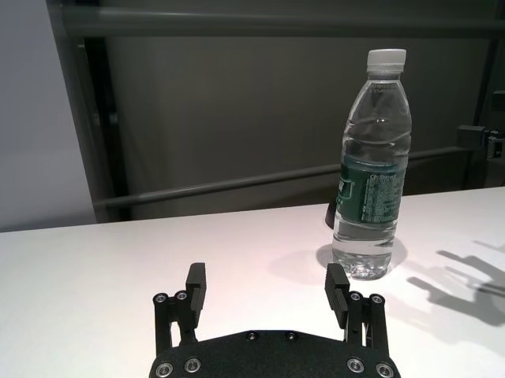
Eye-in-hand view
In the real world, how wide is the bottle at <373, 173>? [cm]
5.9

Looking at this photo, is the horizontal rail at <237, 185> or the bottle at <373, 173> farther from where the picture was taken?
horizontal rail

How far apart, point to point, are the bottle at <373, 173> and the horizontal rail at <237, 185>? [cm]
48.1

